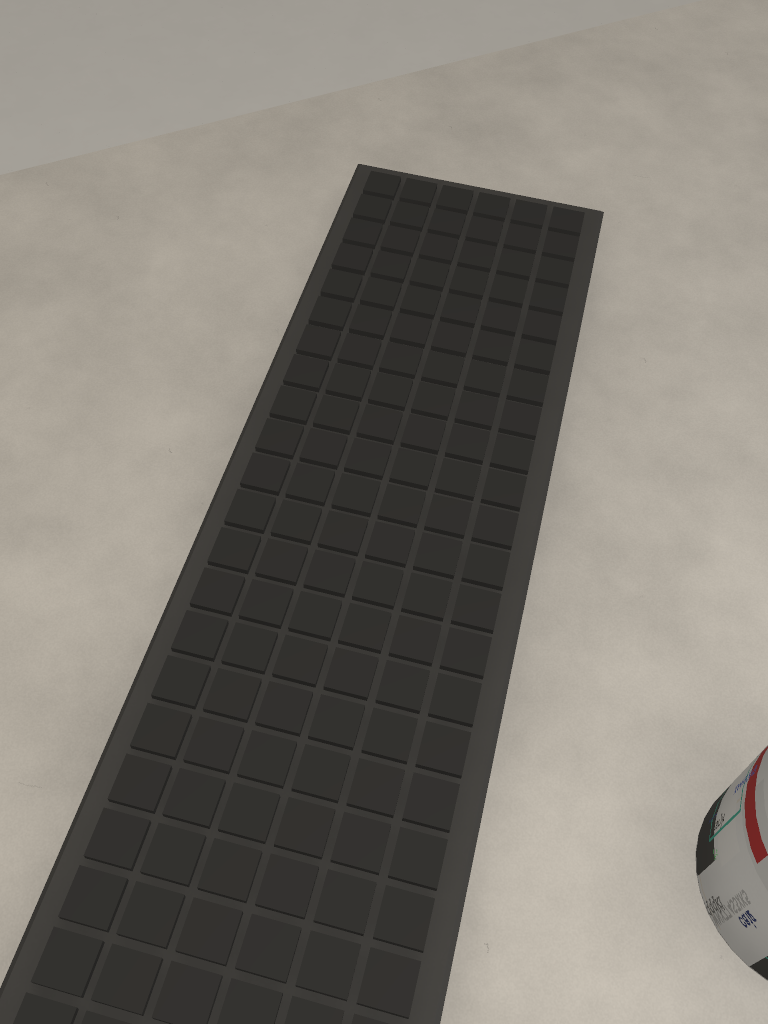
How far is the keyboard at pixel x=332, y=643 from where the picture was taken? Tell me briefly.
The depth of the keyboard at pixel x=332, y=643 is 0.370 m.
Find the distance between the surface at x=176, y=594 and the camera. Use a full sentence.
The distance from the camera to the surface at x=176, y=594 is 0.379 m.
Between the surface at x=213, y=800 and the surface at x=496, y=236, which is further from where the shot was taken? Use a full sentence.
As for the surface at x=496, y=236 and the surface at x=213, y=800, the farther away is the surface at x=496, y=236.
Is the surface at x=89, y=841 farther from the camera than the surface at x=163, y=145? True or false?
False
depth of the surface at x=105, y=68
Use a full sentence.
Relative to the camera, the surface at x=105, y=68 sits at a depth of 1.740 m.
What distance separates the surface at x=174, y=983 from the camera? Use a full sentence.
The z-distance from the camera to the surface at x=174, y=983 is 0.301 m.
